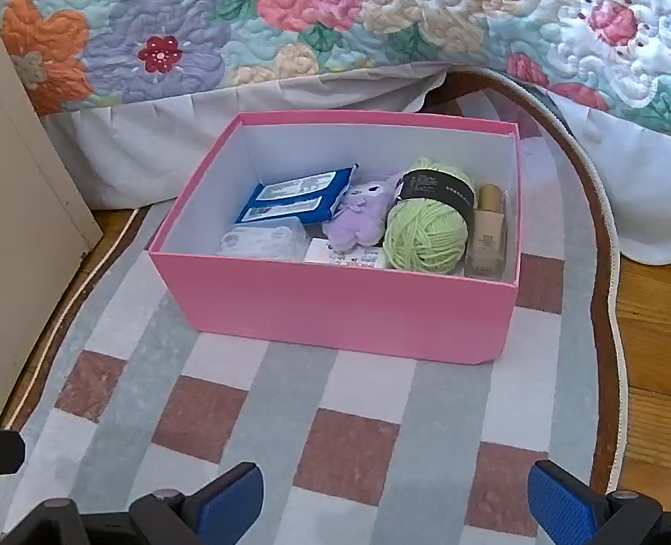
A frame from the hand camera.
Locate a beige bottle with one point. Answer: (486, 227)
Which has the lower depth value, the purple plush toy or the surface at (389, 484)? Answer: The surface at (389, 484)
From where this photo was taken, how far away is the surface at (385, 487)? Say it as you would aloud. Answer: Thirty-four centimetres
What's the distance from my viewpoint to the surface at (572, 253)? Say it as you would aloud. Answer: Forty-six centimetres
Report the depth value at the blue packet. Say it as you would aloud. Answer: Fifty-one centimetres
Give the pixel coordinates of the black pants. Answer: Black pants not visible
